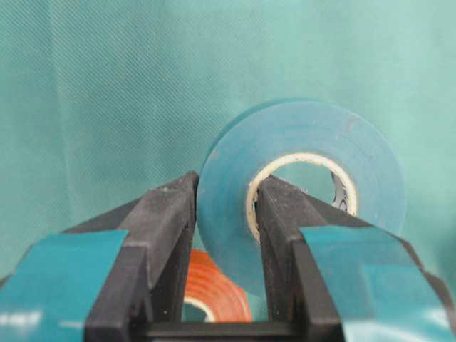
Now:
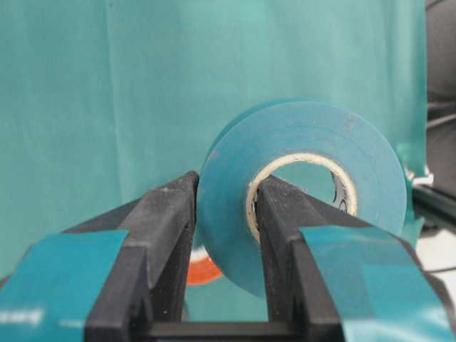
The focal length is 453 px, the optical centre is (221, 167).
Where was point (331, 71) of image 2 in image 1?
[393, 84]
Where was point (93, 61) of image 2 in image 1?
[31, 64]
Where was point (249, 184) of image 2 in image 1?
moved
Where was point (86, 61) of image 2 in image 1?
[20, 64]
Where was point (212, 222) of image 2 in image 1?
moved
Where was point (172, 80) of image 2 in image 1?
[154, 95]
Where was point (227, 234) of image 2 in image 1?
moved
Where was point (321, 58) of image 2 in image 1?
[379, 65]
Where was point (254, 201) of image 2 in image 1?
moved
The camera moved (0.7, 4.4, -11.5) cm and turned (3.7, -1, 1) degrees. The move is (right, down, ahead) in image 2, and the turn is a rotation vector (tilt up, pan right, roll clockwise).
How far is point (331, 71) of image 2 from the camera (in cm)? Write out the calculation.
Match in image 1: (393, 84)
Lens distortion: small
Corrected for the turn = (393, 84) rotated by (-3.7, 1, -1) degrees = (399, 110)
Parallax in x = 399 - 331 = 68 px
Pixels from centre = 399 - 221 = 178 px
Depth = (focal length * move right - pixels from centre * move ahead) / parallax = (453 * 0.7 - 178 * (-11.5)) / 68 = (317.1 - (-2047)) / 68 = 2364.1 / 68 = 34.8 cm
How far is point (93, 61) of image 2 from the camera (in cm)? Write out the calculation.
Match in image 1: (31, 64)
Lens distortion: small
Corrected for the turn = (31, 64) rotated by (-3.7, 1, -1) degrees = (41, 98)
Parallax in x = 41 - 93 = -52 px
Pixels from centre = 41 - 221 = -180 px
Depth = (focal length * move right - pixels from centre * move ahead) / parallax = (453 * 0.7 - (-180) * (-11.5)) / (-52) = (317.1 - 2070) / (-52) = -1752.9 / (-52) = 33.7 cm
